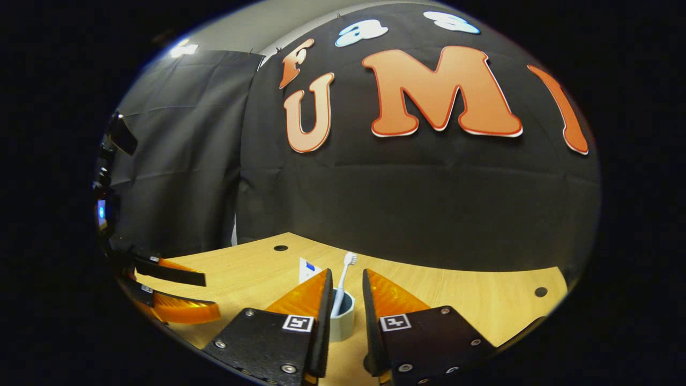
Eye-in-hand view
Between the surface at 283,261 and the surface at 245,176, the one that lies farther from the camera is the surface at 245,176.
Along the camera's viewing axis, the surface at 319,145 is 51.0 cm out.
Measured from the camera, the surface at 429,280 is 33.6 cm away.
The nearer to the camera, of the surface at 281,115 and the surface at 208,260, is the surface at 208,260.
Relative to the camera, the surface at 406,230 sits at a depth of 40.8 cm.
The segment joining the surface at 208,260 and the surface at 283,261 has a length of 27.0 cm.
